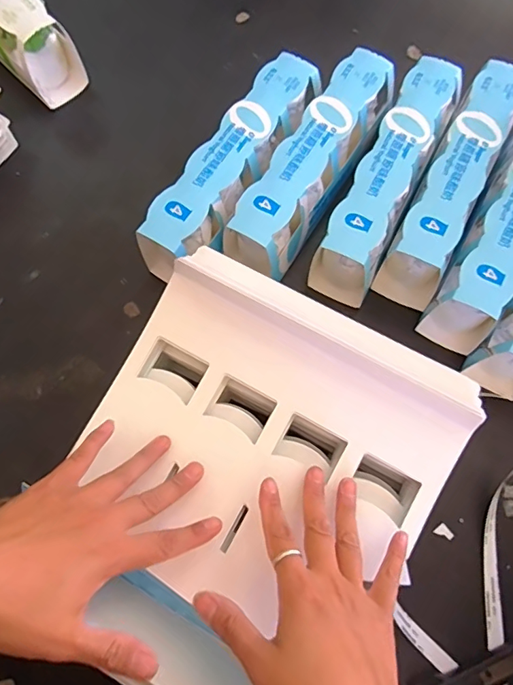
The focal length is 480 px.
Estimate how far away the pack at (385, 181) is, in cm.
53.6
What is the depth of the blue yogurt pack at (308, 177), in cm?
53.6
